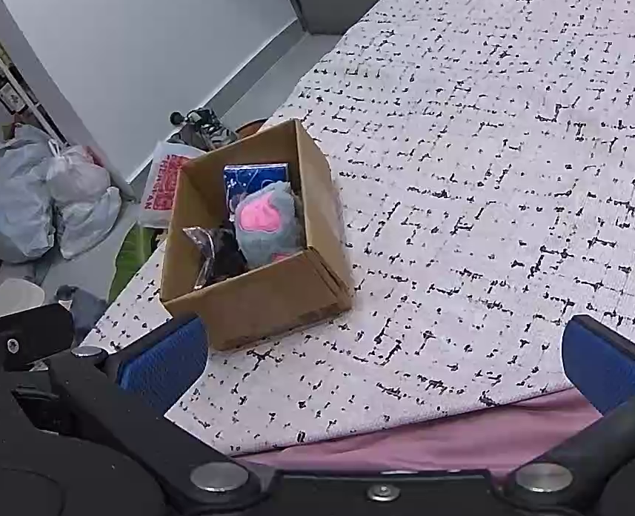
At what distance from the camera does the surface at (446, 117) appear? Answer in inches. about 24.3 inches
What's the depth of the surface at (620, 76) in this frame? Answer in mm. about 533 millimeters
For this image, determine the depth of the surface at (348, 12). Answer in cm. about 179.5 centimeters
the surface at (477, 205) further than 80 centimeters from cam no
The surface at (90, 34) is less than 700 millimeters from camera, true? no
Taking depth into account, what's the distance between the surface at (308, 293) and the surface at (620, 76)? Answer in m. about 0.420 meters
